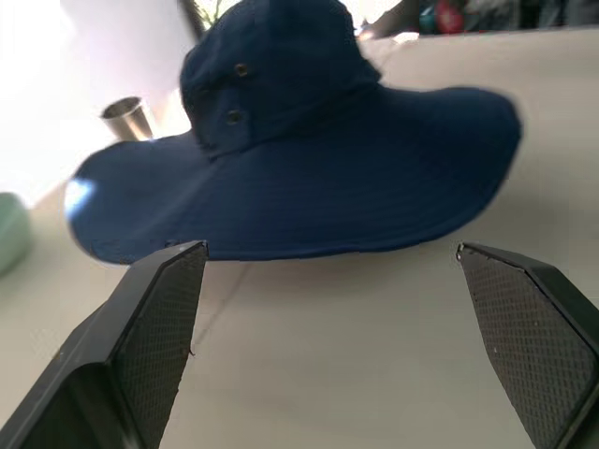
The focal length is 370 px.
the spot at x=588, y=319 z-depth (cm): 6.3
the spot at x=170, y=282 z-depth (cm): 7.6
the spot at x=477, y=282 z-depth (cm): 9.5
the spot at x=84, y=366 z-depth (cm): 5.5
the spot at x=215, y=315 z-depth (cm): 29.0
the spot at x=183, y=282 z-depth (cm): 8.4
